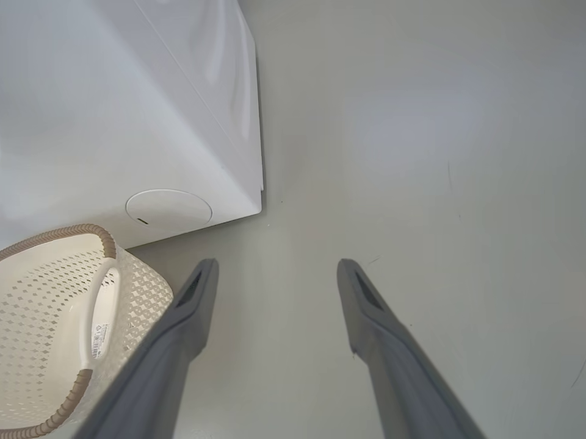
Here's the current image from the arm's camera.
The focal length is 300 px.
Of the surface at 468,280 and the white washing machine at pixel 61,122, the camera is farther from the surface at 468,280.
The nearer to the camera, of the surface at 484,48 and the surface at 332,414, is the surface at 332,414.
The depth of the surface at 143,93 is 0.223 metres.
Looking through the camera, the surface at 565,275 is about 0.295 metres away.
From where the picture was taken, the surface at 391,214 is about 0.371 metres away.
